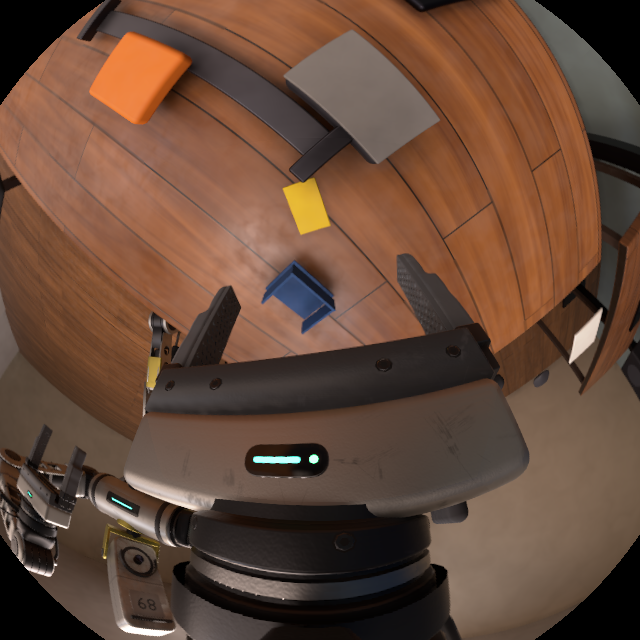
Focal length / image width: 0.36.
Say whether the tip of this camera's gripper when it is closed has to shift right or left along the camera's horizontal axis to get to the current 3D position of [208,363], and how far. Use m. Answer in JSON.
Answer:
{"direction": "left", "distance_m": 0.054}

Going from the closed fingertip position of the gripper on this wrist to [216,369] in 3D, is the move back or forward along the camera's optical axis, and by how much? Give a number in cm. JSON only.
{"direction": "back", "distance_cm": 8.0}

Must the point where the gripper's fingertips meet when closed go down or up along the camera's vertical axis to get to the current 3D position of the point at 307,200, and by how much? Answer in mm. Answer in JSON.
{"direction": "up", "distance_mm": 112}

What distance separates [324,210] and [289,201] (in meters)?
0.042

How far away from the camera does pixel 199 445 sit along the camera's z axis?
48mm

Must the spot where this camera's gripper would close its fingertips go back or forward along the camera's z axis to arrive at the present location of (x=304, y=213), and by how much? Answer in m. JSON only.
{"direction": "forward", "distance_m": 0.103}

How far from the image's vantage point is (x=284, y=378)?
0.063 metres

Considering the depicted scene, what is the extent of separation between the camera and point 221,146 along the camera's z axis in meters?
0.197

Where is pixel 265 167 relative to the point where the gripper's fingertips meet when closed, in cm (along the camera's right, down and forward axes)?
(-5.7, -14.7, 6.8)

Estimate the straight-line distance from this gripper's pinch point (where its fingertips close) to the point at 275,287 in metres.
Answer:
0.140

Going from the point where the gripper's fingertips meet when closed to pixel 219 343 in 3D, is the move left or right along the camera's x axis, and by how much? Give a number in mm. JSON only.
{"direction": "left", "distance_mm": 53}

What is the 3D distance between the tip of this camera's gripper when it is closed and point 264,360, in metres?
0.090

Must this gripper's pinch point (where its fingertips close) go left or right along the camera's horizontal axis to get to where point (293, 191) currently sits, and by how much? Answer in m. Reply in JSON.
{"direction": "left", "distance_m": 0.026}

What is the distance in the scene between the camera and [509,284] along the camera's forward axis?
1.024 feet

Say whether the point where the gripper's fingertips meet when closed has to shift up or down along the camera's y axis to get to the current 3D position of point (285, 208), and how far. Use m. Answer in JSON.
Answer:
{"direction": "up", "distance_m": 0.106}

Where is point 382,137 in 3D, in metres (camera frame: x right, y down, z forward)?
(0.057, -0.166, 0.160)

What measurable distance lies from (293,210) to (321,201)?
3.4 cm

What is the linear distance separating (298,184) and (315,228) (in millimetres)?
58

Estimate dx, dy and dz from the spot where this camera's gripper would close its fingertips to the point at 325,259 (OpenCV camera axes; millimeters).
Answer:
(11, -53, 144)

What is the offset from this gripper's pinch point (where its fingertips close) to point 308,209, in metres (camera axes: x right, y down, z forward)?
(-0.009, -0.104, 0.100)
